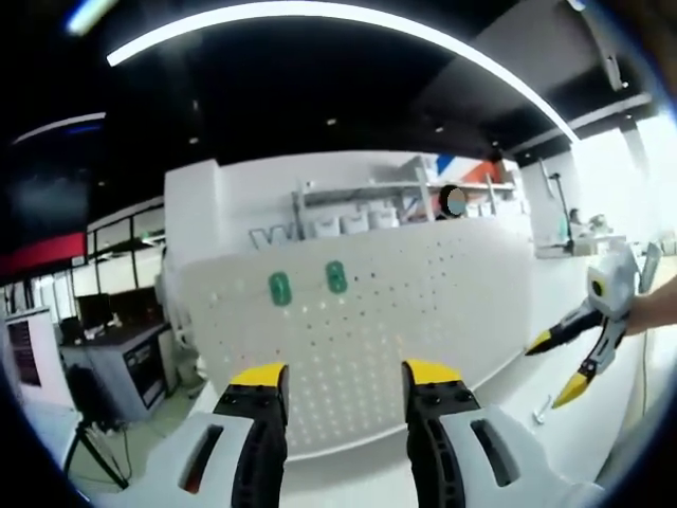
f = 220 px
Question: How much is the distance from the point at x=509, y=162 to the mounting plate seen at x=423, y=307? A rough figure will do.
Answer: 5.4 metres

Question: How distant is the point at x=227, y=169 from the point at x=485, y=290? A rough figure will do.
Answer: 3.1 metres

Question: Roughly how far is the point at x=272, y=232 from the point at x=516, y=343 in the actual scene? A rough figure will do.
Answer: 2.7 metres

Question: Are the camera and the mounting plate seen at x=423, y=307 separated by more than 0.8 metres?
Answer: no

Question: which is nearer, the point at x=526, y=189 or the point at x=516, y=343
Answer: the point at x=516, y=343

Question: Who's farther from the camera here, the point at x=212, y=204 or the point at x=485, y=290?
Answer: the point at x=212, y=204

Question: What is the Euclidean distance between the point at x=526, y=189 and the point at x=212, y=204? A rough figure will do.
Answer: 6.0 metres

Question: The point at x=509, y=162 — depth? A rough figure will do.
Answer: 3.7 metres

